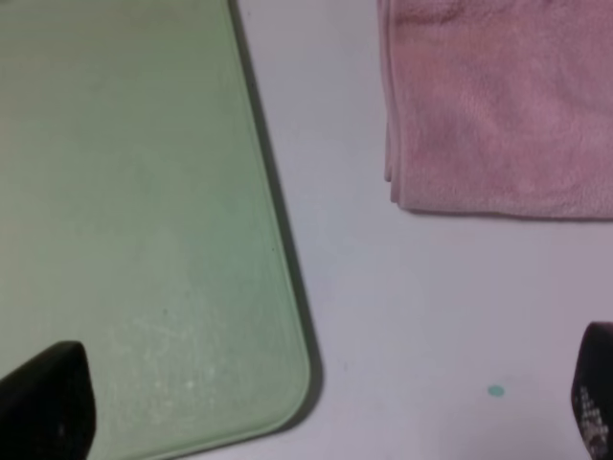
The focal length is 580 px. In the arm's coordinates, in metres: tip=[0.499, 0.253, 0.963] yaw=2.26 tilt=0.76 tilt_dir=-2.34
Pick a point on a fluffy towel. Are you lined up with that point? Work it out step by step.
Fluffy towel: at (499, 85)
Going straight down, the gripper lands at: (360, 419)
Error right in the picture: about 0.094 m
Error up in the picture: about 0.192 m
Picture right, in the arm's axes = (cos(yaw), sin(yaw)) = (cos(2.26), sin(2.26)) = (-0.636, 0.772)
Picture up, in the arm's axes = (-sin(yaw), cos(yaw)) = (-0.772, -0.636)
Move = error right * picture right + error up * picture up = 0.094 * (-0.636, 0.772) + 0.192 * (-0.772, -0.636) = (-0.208, -0.050) m
Target = tip + move = (0.499, 0.253) + (-0.208, -0.050) = (0.291, 0.203) m
Length of the move = sqrt((-0.208)^2 + (-0.050)^2) = 0.214 m
Lined up (within 0.02 m)? 0.214 >= 0.02, so no
